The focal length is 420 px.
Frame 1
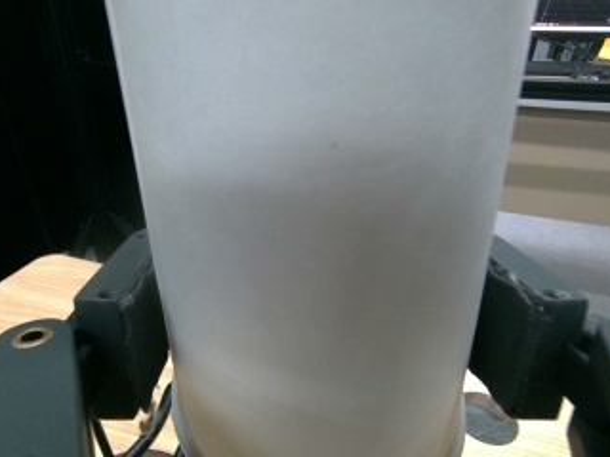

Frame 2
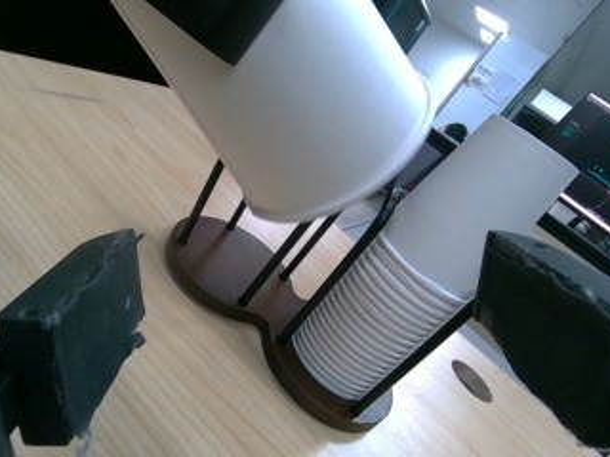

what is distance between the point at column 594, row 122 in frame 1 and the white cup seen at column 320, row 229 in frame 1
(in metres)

They're about 1.461 metres apart.

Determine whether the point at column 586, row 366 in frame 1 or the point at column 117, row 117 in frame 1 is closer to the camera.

The point at column 586, row 366 in frame 1 is closer.

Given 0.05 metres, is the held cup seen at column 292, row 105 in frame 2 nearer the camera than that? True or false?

False

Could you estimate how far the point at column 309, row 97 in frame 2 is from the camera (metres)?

The depth is 0.112 metres.

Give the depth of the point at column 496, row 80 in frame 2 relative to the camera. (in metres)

4.435 metres, roughly.

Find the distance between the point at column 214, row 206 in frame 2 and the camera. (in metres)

About 0.397 metres from the camera.

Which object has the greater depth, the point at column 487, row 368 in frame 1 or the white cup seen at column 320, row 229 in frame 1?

It's the point at column 487, row 368 in frame 1.

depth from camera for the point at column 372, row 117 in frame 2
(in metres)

Depth: 0.121 metres.

